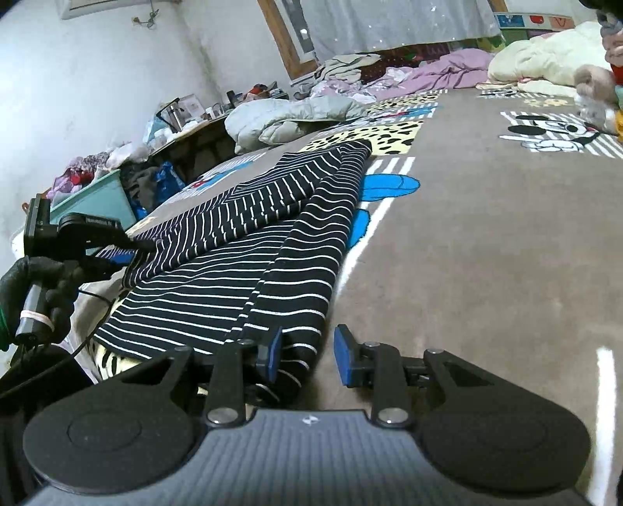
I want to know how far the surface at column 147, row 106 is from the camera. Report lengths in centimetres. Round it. approx. 158 centimetres
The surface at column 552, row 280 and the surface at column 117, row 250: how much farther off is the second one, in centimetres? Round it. approx. 21 centimetres
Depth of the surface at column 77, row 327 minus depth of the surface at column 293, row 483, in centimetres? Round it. approx. 28 centimetres
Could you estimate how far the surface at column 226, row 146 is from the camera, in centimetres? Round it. approx. 221 centimetres
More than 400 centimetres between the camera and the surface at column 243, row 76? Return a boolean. false
